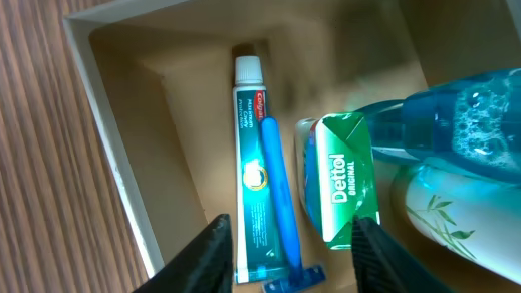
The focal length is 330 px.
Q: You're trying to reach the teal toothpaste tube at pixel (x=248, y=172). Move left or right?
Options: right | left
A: left
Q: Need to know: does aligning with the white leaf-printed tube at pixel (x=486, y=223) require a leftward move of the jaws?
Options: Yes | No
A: No
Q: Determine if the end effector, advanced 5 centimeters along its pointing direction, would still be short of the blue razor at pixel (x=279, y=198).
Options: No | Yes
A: Yes
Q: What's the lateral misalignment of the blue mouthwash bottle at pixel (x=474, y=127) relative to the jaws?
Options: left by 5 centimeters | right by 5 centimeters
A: right by 5 centimeters
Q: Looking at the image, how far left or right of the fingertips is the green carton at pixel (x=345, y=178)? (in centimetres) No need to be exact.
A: Right by 2 centimeters
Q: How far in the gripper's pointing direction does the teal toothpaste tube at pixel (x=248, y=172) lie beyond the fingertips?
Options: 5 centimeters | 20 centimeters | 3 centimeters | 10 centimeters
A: 10 centimeters
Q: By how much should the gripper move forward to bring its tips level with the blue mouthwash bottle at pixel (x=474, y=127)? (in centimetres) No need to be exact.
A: 2 centimeters
